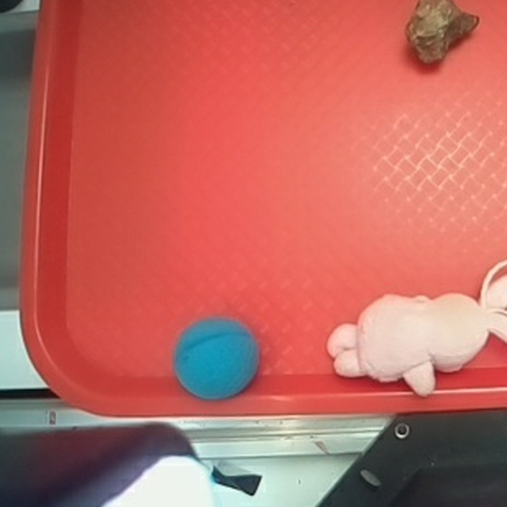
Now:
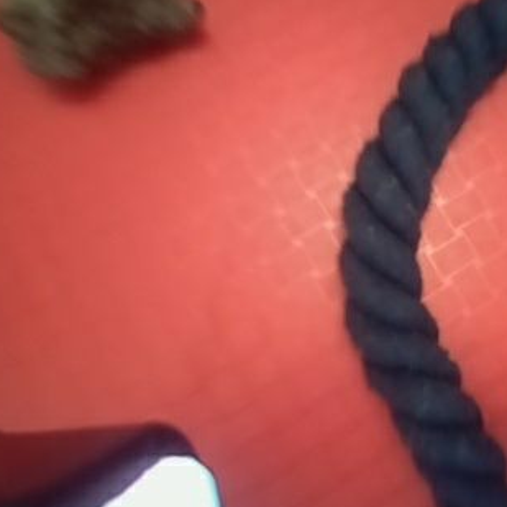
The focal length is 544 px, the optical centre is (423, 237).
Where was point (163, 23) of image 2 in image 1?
[466, 29]
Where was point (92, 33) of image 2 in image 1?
[449, 39]
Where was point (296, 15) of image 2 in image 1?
out of view
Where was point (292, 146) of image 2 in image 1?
out of view
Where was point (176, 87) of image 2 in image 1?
[473, 54]
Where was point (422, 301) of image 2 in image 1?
out of view
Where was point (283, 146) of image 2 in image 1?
out of view
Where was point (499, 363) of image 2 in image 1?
out of view
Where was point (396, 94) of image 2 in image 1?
out of view
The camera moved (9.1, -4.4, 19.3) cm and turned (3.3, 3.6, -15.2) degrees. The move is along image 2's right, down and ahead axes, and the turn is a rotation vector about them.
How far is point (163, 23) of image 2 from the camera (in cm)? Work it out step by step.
Match in image 1: (466, 29)
Lens distortion: too large to triangulate
Depth ≈ 11.5 cm
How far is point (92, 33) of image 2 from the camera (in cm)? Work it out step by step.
Match in image 1: (449, 39)
Lens distortion: too large to triangulate
Depth ≈ 10.8 cm
